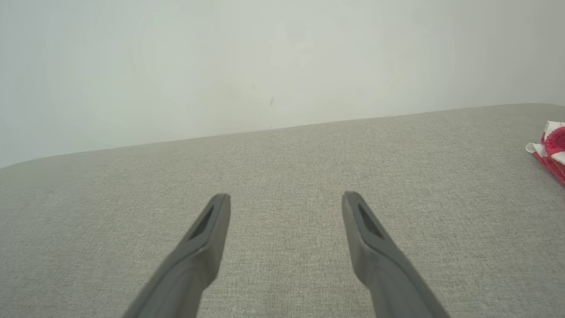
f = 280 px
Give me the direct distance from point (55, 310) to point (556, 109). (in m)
Looks like 0.647 m.
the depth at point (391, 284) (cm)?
The camera is 6.8 cm from point (391, 284).
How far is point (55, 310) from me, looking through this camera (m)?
Approximately 0.204 m.
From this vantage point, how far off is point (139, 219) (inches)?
Approximately 11.0 in.
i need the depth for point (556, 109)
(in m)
I'd say 0.401 m.
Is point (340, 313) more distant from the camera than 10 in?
No
